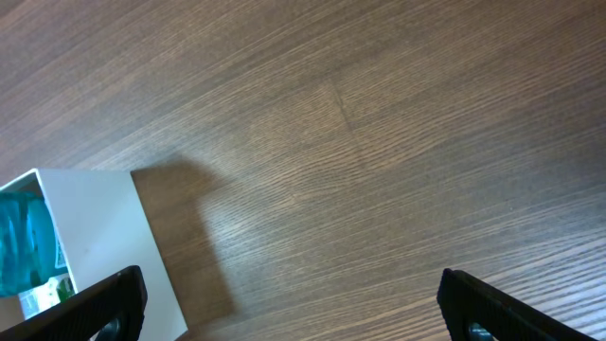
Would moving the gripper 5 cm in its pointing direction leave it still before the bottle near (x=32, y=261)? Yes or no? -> Yes
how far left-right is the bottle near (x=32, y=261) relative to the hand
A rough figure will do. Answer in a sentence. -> My estimate is 20 cm to the left.
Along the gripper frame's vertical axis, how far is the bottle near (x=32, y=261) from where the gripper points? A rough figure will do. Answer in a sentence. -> The gripper should go 9 cm down.
